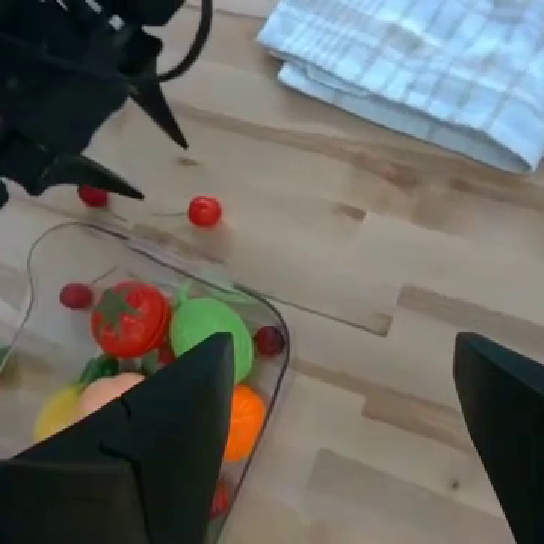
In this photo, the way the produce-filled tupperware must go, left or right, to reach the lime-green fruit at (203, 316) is right.
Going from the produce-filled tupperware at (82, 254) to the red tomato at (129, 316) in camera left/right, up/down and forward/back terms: 6.5 cm right, 4.4 cm down and 7.1 cm back.
